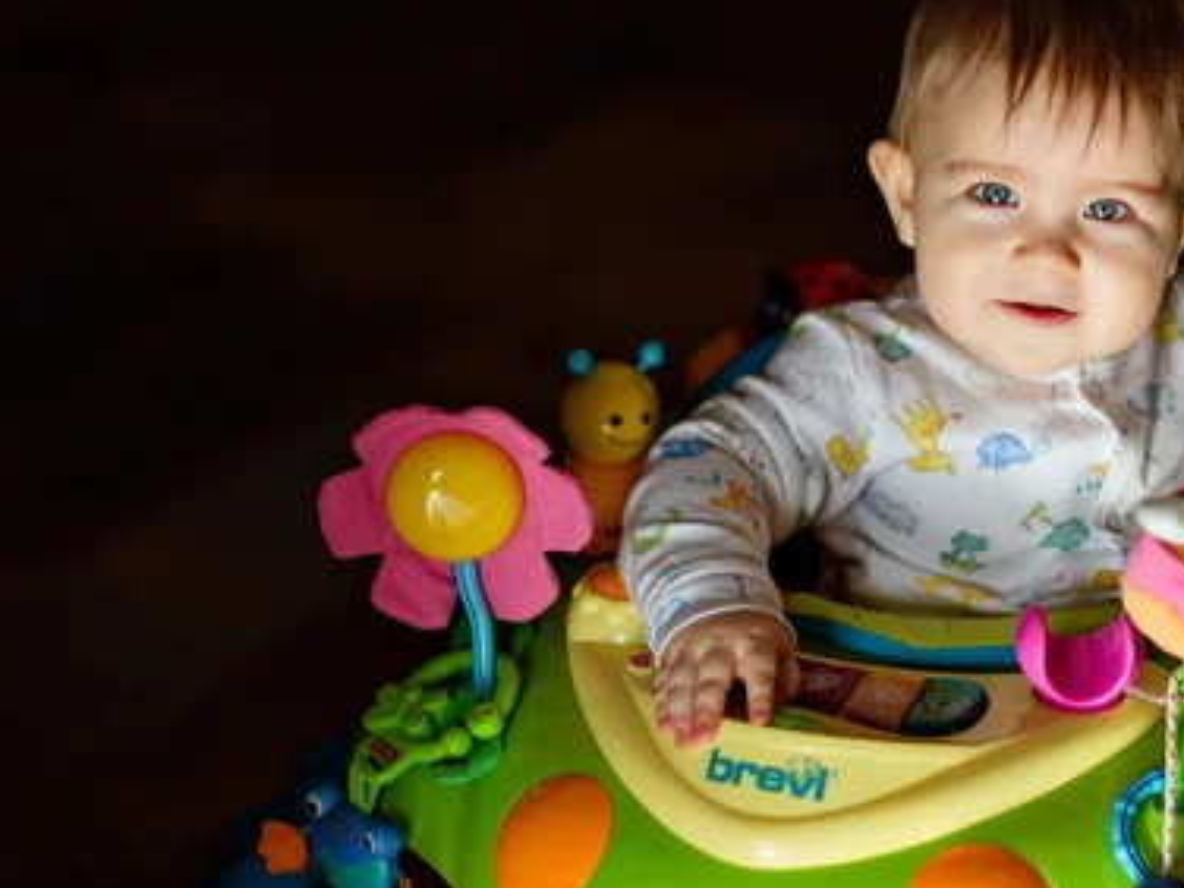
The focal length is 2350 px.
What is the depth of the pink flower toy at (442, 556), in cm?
100.8
